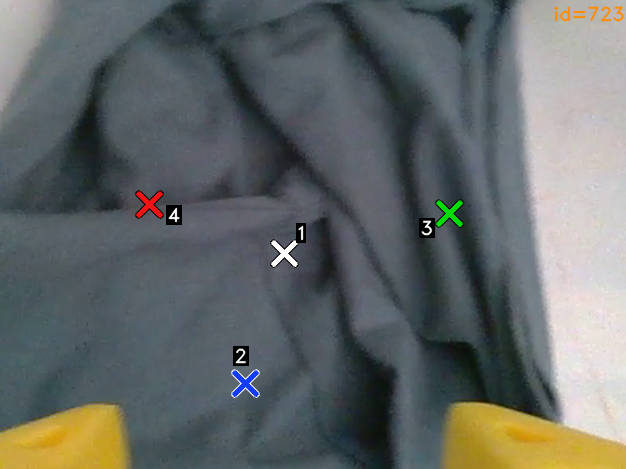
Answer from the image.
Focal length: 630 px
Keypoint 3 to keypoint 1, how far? roughly 5.6 cm
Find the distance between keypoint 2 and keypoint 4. roughly 6.0 cm
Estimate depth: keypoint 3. roughly 20.9 cm
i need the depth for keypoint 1 roughly 20.3 cm
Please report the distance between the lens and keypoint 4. roughly 17.6 cm
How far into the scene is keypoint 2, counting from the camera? roughly 18.8 cm
